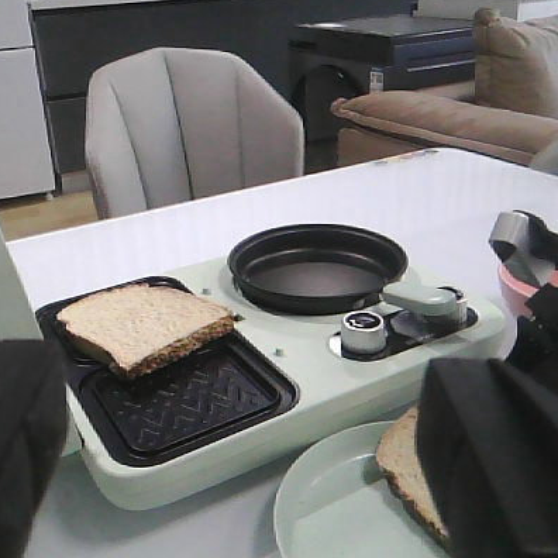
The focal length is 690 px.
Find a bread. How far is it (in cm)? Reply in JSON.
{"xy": [137, 327], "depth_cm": 54.7}
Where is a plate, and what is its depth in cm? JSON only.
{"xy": [350, 543], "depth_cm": 42.2}
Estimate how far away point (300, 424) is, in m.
0.464
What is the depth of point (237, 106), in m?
1.512
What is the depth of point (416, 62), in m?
2.334
